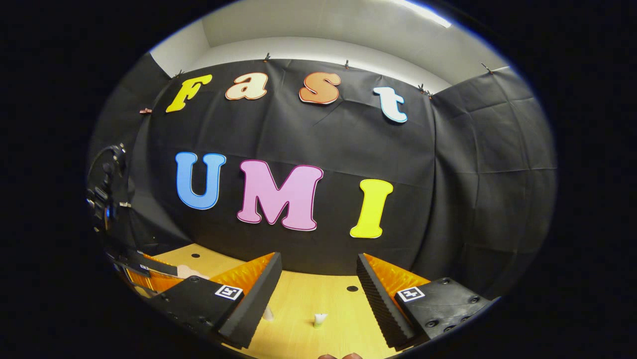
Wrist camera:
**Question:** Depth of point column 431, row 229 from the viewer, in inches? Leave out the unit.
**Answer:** 26.3

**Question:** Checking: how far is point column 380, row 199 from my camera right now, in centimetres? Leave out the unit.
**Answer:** 67.1

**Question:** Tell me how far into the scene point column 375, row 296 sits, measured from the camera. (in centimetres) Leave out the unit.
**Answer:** 7.4

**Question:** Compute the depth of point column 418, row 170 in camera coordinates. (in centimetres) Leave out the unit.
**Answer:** 68.2

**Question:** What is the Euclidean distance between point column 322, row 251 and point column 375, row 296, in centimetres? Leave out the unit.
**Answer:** 65.9

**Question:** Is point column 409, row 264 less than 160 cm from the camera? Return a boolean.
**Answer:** true

